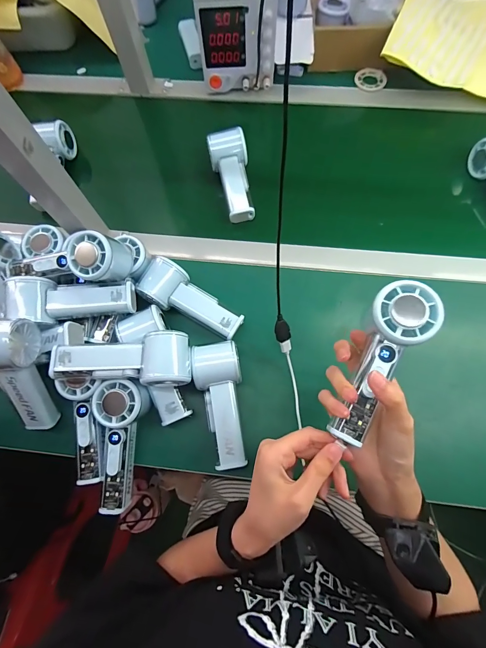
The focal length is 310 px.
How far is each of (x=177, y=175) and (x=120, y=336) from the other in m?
0.62

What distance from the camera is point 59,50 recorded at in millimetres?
657

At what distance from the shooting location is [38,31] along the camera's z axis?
613 millimetres

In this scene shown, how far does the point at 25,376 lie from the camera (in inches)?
14.39

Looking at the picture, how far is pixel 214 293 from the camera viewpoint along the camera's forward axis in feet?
1.49

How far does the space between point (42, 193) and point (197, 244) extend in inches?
8.23

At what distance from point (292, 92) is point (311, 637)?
778mm

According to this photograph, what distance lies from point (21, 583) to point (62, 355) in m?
0.52

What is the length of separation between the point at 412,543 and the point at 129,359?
0.32 metres

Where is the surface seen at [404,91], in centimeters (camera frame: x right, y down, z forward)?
(29.7, -42.8, 57.8)

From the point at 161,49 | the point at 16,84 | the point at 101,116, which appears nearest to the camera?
the point at 16,84

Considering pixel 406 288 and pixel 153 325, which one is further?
pixel 153 325

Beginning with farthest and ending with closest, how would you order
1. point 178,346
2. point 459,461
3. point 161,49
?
1. point 161,49
2. point 459,461
3. point 178,346

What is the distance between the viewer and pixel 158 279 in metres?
0.43

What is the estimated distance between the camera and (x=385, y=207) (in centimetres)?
83.3

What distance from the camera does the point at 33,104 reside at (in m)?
0.70

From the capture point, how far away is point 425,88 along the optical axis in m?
0.56

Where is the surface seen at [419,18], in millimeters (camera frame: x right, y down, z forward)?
(308, -534, 548)

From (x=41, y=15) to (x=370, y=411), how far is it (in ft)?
2.95

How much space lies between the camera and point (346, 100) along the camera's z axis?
609 millimetres

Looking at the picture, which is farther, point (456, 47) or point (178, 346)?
point (456, 47)

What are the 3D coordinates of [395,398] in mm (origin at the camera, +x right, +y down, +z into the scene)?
(121, 59, 249)

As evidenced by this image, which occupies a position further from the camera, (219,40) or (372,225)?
(372,225)
